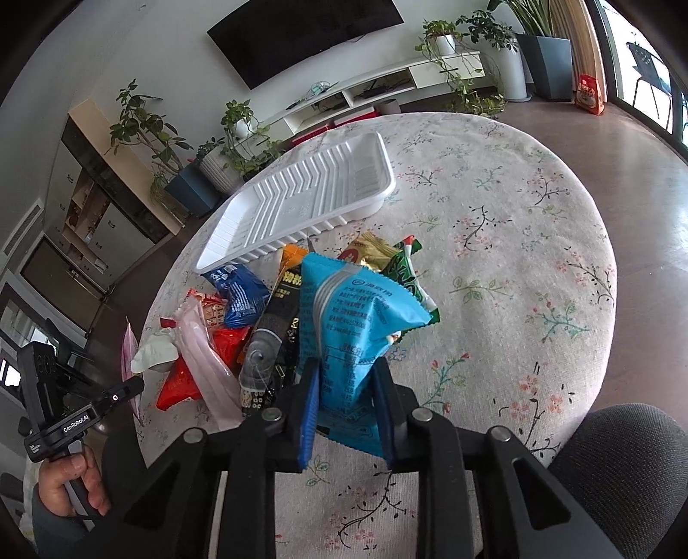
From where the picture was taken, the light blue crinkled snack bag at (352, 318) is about 0.093 m away.
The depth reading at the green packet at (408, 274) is 0.161 m.
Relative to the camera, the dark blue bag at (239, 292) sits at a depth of 0.216 m.
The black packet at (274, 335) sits 0.142 m from the camera.
